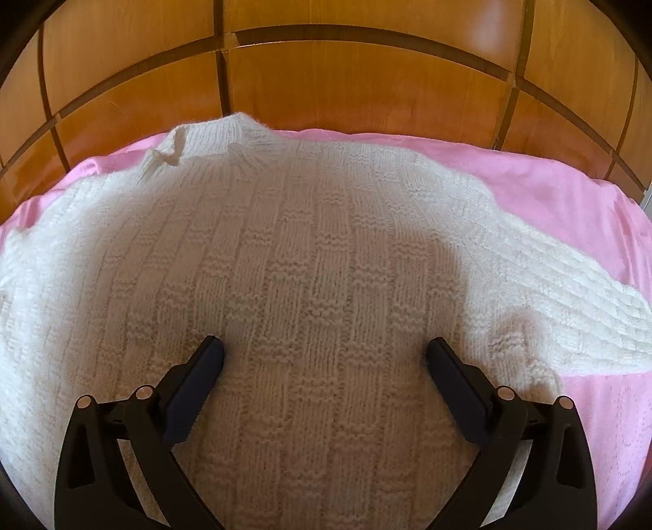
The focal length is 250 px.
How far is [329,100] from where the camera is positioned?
264mm

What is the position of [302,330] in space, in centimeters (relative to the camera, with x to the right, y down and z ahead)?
(-1.0, 2.4, 10.4)

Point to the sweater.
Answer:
(310, 253)

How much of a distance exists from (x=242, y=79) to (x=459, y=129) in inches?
11.81

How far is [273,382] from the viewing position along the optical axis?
3.62 inches

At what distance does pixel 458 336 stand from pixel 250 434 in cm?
10.2

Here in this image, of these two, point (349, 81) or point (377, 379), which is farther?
point (349, 81)

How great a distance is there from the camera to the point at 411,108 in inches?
10.42

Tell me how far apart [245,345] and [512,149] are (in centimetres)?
44.1

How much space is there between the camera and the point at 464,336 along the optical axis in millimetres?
108

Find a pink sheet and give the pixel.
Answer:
(571, 192)

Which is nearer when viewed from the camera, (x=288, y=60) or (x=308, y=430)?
(x=308, y=430)

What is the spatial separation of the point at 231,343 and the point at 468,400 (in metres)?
0.095

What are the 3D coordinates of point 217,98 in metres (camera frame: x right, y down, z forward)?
(-0.143, -0.230, 0.251)

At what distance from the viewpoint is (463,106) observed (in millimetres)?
250

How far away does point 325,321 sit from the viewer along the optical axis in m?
0.107

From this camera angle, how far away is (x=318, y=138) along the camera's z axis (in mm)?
259

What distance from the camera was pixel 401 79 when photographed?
236mm

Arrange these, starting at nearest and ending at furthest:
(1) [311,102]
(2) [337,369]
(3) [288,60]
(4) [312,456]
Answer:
(4) [312,456]
(2) [337,369]
(3) [288,60]
(1) [311,102]
